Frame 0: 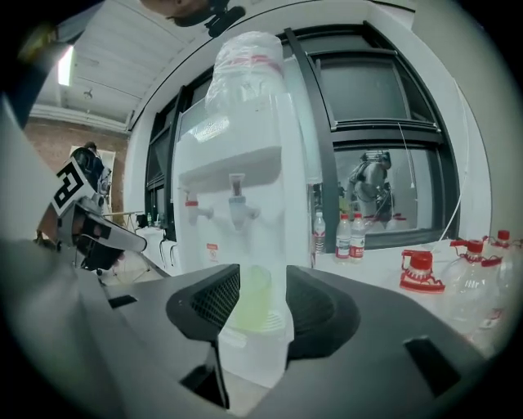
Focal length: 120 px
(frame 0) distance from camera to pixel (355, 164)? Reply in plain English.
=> Depth: 26.6 inches.
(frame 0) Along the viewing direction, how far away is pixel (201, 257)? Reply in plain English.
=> The camera is 11.0 inches from pixel (201, 257).
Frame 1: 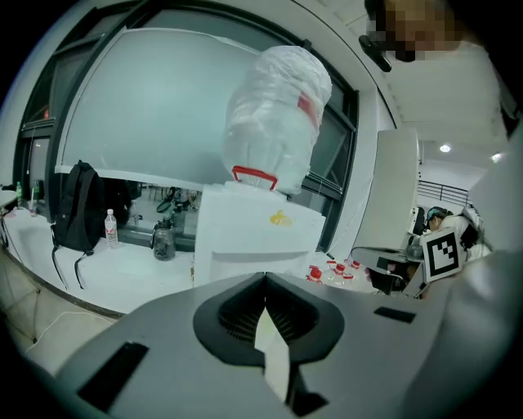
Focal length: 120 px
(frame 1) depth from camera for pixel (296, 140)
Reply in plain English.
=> It's about 9.4 inches away.
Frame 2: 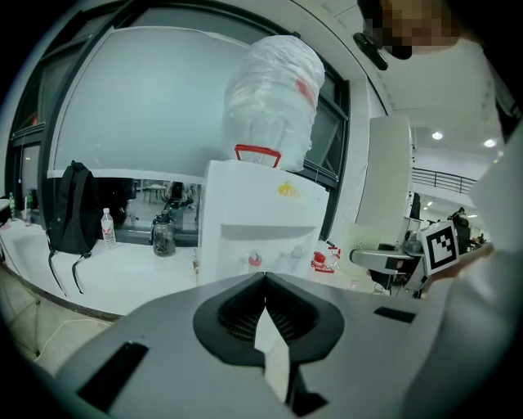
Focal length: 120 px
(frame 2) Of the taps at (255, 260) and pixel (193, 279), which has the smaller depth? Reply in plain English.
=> Going with the taps at (255, 260).
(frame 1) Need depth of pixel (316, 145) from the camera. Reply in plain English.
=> Somewhere near 43.6 inches.
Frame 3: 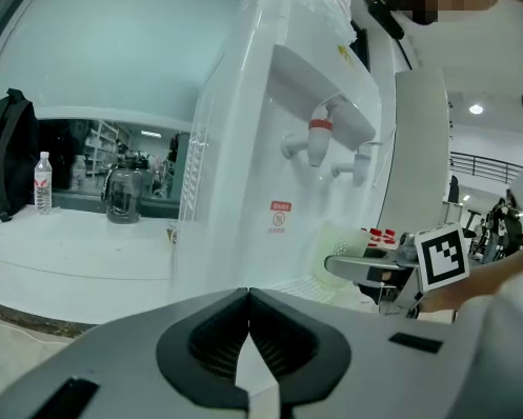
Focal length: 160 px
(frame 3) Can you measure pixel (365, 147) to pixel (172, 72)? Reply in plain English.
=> Approximately 32.4 inches.
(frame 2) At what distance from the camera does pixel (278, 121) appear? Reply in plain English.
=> Pixel (278, 121) sits about 8.6 inches away.
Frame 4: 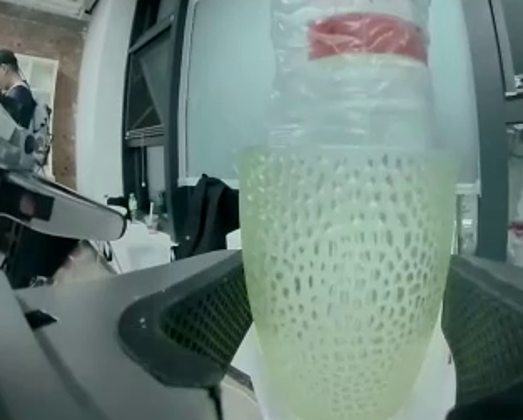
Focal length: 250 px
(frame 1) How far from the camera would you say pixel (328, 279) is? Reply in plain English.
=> 25.9 inches.
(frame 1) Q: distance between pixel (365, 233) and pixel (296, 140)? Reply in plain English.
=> They're about 48.7 inches apart.
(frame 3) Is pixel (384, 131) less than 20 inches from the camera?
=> no
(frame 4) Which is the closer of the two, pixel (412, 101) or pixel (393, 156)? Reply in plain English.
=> Pixel (393, 156), it seems.
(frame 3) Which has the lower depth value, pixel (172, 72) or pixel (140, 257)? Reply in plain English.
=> Pretty sure it's pixel (140, 257).
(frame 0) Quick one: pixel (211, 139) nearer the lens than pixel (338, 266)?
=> yes
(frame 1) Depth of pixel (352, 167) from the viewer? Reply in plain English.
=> Somewhere near 45.4 inches.
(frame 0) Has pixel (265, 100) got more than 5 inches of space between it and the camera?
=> yes
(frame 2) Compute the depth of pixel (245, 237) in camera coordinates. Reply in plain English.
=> About 9.9 inches from the camera.
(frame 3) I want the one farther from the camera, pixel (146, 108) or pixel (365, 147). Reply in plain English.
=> Pixel (146, 108) is further away.
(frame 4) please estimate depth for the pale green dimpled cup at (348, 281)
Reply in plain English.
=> I'd say 2.7 inches.
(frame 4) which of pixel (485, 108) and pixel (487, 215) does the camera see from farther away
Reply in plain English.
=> Pixel (487, 215) is deeper.
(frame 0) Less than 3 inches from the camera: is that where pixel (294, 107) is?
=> no
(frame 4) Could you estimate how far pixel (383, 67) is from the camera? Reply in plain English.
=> Somewhere near 9.0 inches.
